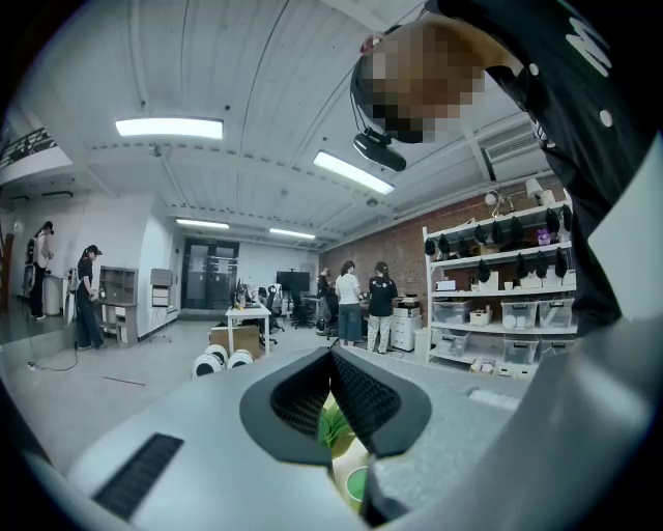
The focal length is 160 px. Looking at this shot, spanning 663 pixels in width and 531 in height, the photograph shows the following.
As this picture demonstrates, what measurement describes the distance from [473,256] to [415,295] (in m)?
1.238

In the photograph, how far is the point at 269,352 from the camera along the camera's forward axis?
8.104 ft

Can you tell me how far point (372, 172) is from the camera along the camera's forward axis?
7.418 feet

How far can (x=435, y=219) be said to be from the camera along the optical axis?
8.555 feet

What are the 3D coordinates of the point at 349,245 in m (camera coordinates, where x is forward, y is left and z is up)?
(4.833, -0.598, 0.693)

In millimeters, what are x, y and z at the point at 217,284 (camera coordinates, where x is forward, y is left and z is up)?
(4562, 3790, -577)

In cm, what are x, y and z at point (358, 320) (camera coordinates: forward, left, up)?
(251.5, -47.5, -89.5)

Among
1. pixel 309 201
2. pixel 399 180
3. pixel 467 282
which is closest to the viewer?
pixel 467 282

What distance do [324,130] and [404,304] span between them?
302.9cm

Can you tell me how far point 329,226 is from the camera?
180.53 inches

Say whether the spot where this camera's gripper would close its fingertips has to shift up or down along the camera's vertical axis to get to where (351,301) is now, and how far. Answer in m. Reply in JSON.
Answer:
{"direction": "down", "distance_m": 0.509}

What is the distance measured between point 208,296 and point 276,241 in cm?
298.4

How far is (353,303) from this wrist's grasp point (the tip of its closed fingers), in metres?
2.517

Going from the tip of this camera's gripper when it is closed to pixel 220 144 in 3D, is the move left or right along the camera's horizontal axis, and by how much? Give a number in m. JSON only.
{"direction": "left", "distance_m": 1.478}

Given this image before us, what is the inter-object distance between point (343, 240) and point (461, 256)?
363.4 centimetres

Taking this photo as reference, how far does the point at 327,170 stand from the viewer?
7.384ft

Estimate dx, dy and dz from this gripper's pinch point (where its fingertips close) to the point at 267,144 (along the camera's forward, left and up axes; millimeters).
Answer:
(1564, 833, 1674)

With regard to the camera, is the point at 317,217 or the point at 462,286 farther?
the point at 317,217

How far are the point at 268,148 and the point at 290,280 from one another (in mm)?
4304

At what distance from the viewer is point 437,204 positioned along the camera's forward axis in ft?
8.225

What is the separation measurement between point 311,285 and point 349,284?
3686mm

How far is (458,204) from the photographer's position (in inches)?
87.27

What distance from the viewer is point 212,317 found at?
4304 millimetres

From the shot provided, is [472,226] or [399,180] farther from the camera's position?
[399,180]

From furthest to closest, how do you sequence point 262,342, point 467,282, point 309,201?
1. point 309,201
2. point 262,342
3. point 467,282

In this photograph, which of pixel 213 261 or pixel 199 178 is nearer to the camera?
pixel 199 178

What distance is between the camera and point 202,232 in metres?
4.132
